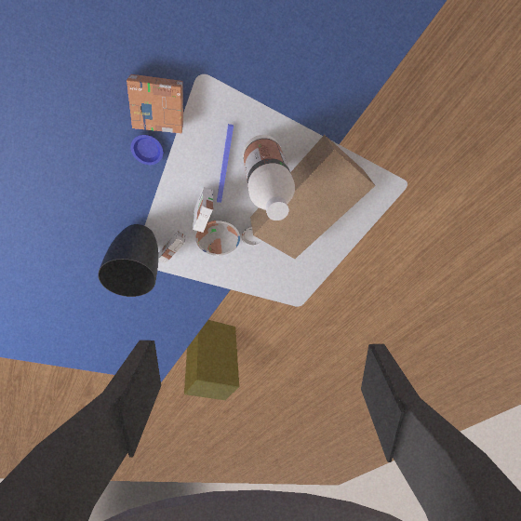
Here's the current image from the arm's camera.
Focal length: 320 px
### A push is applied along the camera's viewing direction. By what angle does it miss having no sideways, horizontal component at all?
43°

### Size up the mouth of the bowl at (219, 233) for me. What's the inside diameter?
79mm

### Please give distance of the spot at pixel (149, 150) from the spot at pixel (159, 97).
103mm

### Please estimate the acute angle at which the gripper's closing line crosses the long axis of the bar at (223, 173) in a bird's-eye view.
78°

